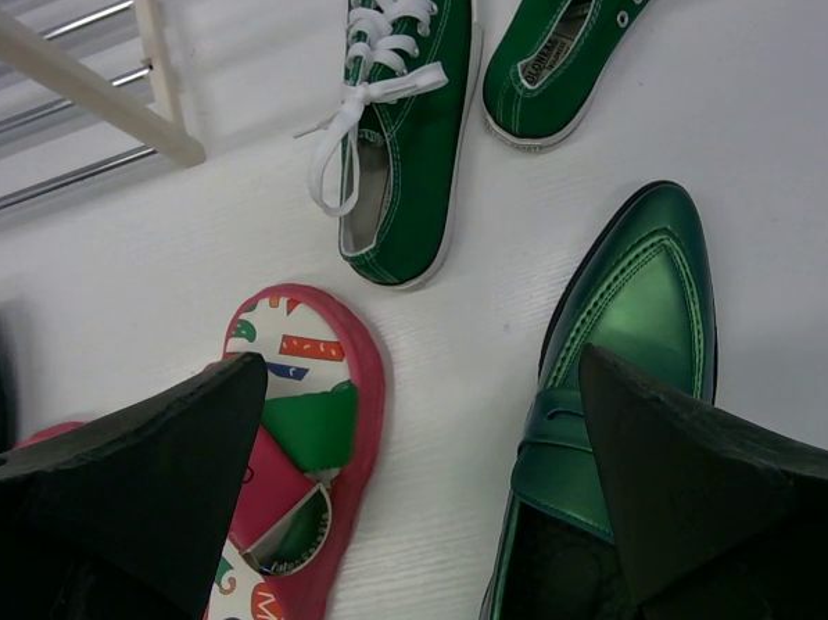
Someone behind the camera has a finger on the dark teal slip-on at pixel [638, 300]. Should I tell them to slide it right or left to reach the flip-flop at pixel [315, 452]?

left

Which direction, right or left, would the flip-flop at pixel [315, 452] need to go to end up on the other side of the green sneaker at pixel [583, 2] as seen by the camera?

right

If the next step is grabbing the dark teal slip-on at pixel [638, 300], which way, right or left in the camera image, should the gripper head?

right

If the image is revealed gradually from the bottom up, which of the flip-flop at pixel [315, 452] or the green sneaker at pixel [583, 2] appears first?

the flip-flop

